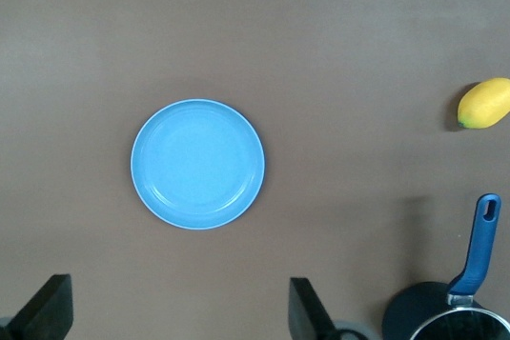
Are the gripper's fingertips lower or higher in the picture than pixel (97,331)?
higher
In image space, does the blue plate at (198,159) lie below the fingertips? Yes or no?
no
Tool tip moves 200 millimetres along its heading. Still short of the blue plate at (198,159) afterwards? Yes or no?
yes
